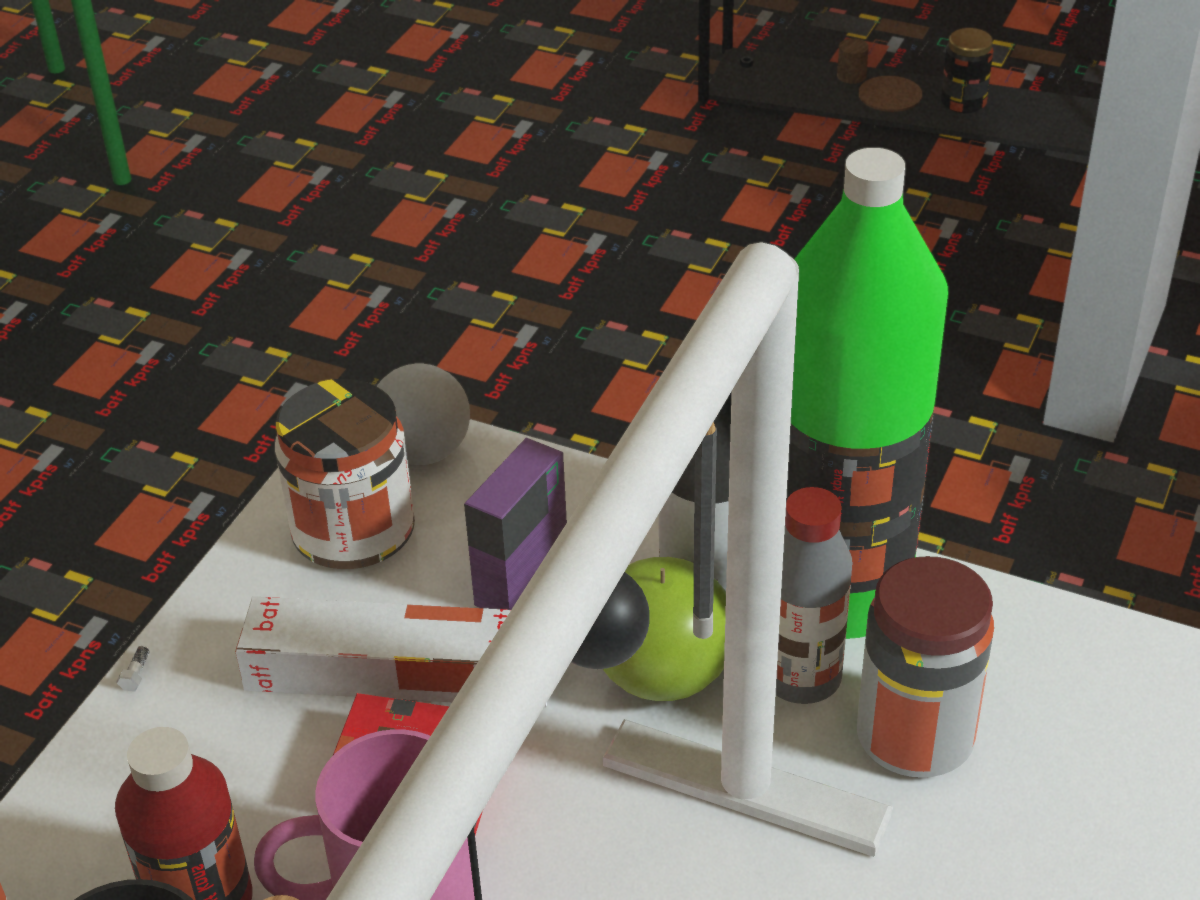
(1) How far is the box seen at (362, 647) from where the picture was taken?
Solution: Approximately 111.5 centimetres.
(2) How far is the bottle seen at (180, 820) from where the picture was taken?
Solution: Approximately 95.4 centimetres.
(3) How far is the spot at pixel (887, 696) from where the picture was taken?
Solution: Approximately 104.1 centimetres.
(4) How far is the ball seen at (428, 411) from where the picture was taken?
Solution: Approximately 123.7 centimetres.
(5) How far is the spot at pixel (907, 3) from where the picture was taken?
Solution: Approximately 338.0 centimetres.
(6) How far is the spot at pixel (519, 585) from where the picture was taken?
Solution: Approximately 116.8 centimetres.
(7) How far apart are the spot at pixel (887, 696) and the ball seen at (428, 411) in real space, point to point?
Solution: Approximately 36.5 centimetres.
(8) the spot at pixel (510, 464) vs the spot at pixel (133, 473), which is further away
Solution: The spot at pixel (133, 473).
